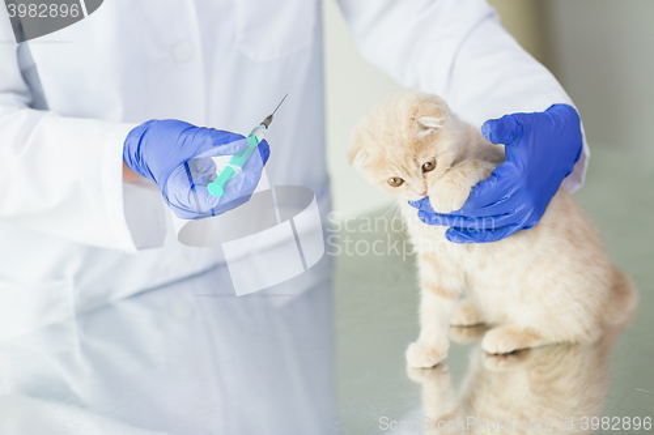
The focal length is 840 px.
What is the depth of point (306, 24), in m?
1.073
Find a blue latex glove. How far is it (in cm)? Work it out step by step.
Pixel: (516, 177)
Edge pixels: (453, 241), (576, 110)
Size in pixels = sqrt((576 - 453)^2 + (241 - 110)^2) = 180 px
Actual size: about 17.4 cm
Depth = focal length * actual size / size in pixels = 840 * 17.4 / 180 = 81.2 cm
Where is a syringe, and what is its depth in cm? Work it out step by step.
Pixel: (242, 156)
Edge pixels: (212, 193), (287, 94)
Size in pixels = sqrt((287 - 212)^2 + (193 - 94)^2) = 124 px
Actual size: about 11.2 cm
Depth = focal length * actual size / size in pixels = 840 * 11.2 / 124 = 75.9 cm
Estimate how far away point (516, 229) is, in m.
0.826
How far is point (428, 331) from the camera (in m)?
0.848
